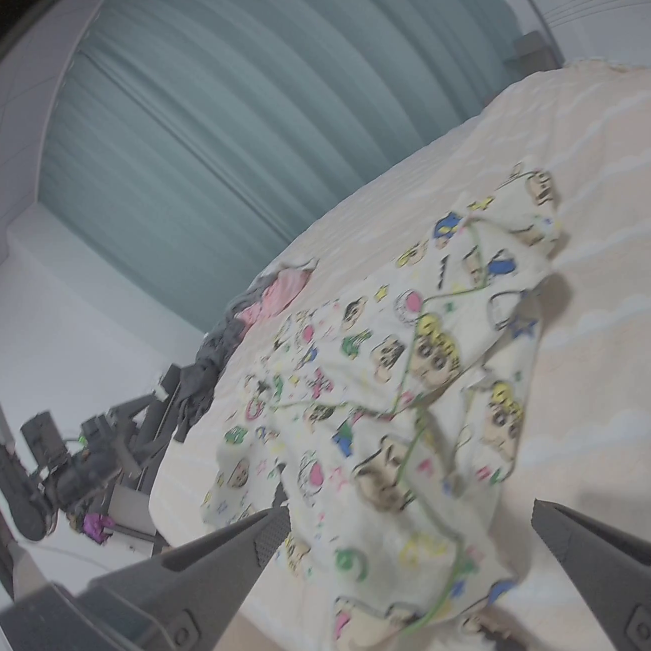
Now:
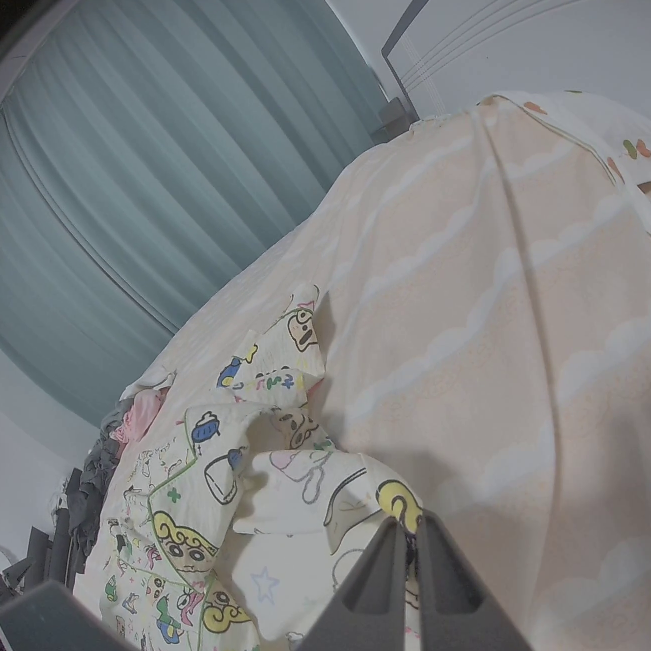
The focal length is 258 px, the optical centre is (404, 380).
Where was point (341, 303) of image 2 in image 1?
[566, 180]
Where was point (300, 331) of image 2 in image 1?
[538, 188]
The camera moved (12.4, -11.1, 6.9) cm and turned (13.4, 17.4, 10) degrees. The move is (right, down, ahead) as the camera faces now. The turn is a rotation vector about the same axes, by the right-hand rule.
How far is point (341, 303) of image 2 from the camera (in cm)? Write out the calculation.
In image 1: (566, 180)
Lens distortion: too large to triangulate
Depth by eye: about 22.2 cm
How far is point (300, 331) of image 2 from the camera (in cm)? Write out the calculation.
In image 1: (538, 188)
Lens distortion: too large to triangulate
Depth by eye: about 20.7 cm
